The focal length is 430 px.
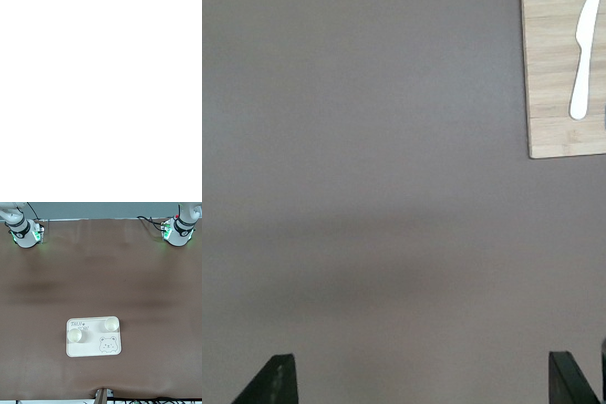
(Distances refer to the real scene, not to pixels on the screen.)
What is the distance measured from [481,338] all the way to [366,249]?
0.217 metres

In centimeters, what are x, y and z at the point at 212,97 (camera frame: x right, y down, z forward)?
(-26.2, -14.3, 61.9)

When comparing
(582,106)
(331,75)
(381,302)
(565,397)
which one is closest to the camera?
(565,397)

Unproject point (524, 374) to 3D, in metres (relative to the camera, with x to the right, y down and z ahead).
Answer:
(0.184, 0.263, 0.634)

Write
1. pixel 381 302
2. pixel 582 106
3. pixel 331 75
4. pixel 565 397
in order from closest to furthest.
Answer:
pixel 565 397, pixel 582 106, pixel 331 75, pixel 381 302

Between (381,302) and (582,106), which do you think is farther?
(381,302)

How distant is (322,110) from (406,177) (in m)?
0.148

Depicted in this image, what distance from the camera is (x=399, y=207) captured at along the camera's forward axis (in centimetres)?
61.5

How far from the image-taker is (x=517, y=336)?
62.7 centimetres

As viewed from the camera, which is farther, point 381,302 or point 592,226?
point 381,302

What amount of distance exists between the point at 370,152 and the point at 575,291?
360mm

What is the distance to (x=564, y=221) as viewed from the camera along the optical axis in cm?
59.6

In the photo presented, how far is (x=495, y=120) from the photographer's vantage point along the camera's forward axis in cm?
58.5

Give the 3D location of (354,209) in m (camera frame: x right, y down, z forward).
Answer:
(-0.069, 0.011, 0.622)

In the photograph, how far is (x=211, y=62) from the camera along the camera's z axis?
24.11 inches

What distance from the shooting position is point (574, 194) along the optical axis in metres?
0.589

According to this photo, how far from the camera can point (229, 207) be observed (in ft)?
2.096

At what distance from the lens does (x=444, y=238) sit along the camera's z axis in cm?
61.6

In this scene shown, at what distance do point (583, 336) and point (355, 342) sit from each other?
1.124ft

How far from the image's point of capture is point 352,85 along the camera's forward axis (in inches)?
23.54

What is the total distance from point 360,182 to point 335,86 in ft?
0.442

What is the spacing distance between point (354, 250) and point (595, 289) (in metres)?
0.359

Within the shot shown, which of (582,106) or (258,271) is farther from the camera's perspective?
(258,271)
